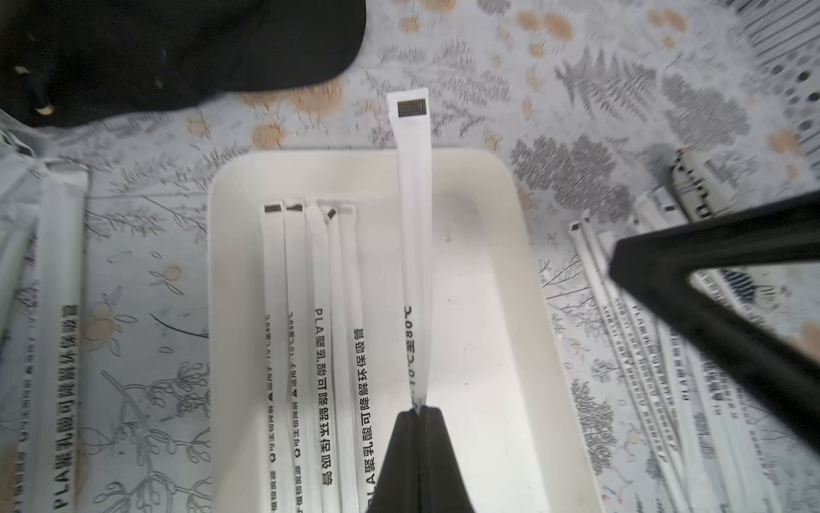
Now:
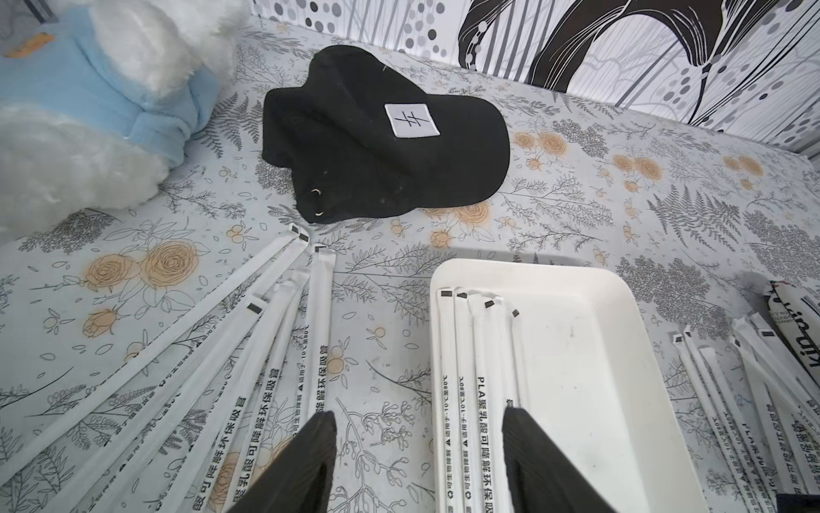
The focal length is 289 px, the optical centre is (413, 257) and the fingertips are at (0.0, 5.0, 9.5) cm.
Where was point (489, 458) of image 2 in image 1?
[328, 404]
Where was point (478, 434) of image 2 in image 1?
[313, 378]
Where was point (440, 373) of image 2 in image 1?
[262, 313]
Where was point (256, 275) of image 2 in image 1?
out of view
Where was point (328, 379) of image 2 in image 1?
[86, 349]
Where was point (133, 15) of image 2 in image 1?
out of view
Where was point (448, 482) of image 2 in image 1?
[270, 443]
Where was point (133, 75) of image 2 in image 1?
out of view
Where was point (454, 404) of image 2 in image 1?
[280, 348]
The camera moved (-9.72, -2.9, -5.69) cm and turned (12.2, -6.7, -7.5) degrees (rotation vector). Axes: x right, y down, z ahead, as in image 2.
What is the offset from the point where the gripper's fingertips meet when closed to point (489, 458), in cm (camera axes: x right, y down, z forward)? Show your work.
Same point in image 1: (328, 404)
Lens distortion: small
With the camera's turn undone = (328, 404) rotated by (-12.2, 6.7, 7.5) degrees = (330, 473)
Disparity in x = 330 − 489 = -159 px
Pixels from centre = 330 − 413 = -83 px
Depth = (focal length × move right − pixels from centre × move ahead) / disparity = (289 × (-9.72) − (-83) × (-5.69)) / (-159) = (-2809.08 − 472.27) / (-159) = -3281.35 / (-159) = 20.6 cm
Right of the camera ≈ 5.4 cm
Down from the camera ≈ 13.4 cm
From the fingertips = (right, down, depth) − fingertips = (5.4, 13.4, 20.6) − (0.0, 5.0, 9.5) = (5.4, 8.4, 11.1) cm
If I closed now, would that point be between the fingertips? no
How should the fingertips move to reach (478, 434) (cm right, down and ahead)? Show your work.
Same point in image 1: (313, 378)
Lens distortion: small
With the camera's turn undone = (313, 378) rotated by (-12.2, 6.7, 7.5) degrees = (320, 438)
Disparity in x = 320 − 478 = -158 px
Pixels from centre = 320 − 413 = -93 px
Depth = (focal length × move right − pixels from centre × move ahead) / disparity = (289 × (-9.72) − (-93) × (-5.69)) / (-158) = (-2809.08 − 529.17) / (-158) = -3338.25 / (-158) = 21.1 cm
Right of the camera ≈ 4.7 cm
Down from the camera ≈ 12.1 cm
From the fingertips = (right, down, depth) − fingertips = (4.7, 12.1, 21.1) − (0.0, 5.0, 9.5) = (4.7, 7.1, 11.6) cm
If I closed now, would that point be between the fingertips? no
